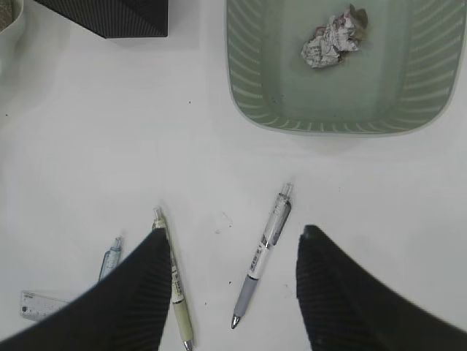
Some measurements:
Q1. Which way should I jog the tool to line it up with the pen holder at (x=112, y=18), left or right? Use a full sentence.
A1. Measured against the claw, the pen holder at (x=112, y=18) lies left.

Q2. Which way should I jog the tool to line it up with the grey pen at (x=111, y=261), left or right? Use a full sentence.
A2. Measured against the claw, the grey pen at (x=111, y=261) lies left.

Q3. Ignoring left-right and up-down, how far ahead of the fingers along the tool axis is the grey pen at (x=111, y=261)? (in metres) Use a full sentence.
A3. The forward distance from the fingertips along the gripper's axis to the grey pen at (x=111, y=261) is 0.201 m.

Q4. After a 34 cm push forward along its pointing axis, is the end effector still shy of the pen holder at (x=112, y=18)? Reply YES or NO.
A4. NO.

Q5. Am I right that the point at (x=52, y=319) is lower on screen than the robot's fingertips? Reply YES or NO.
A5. YES.

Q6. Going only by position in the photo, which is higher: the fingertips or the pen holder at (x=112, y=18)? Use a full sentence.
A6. In the photo, the pen holder at (x=112, y=18) appears higher than the fingertips.

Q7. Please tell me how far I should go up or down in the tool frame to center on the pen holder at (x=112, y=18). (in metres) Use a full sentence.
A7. The up/down offset of the pen holder at (x=112, y=18) from the tool axis, in the gripper's frame, is 0.057 m up.

